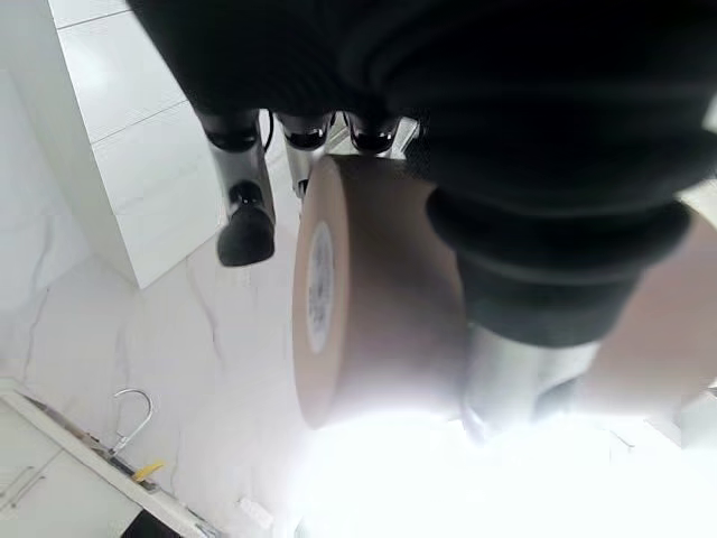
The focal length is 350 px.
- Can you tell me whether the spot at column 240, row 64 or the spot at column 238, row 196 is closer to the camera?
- The spot at column 240, row 64 is nearer the lens.
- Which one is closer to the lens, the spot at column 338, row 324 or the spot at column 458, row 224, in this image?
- The spot at column 458, row 224 is nearer the lens.
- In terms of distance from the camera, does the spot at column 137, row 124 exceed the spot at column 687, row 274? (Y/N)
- Y
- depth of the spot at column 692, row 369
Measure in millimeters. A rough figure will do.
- Around 99 millimetres.
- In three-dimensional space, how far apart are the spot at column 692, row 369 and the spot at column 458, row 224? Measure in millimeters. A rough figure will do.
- About 92 millimetres.
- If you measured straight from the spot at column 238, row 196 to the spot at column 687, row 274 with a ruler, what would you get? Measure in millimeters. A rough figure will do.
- It comes to 140 millimetres.
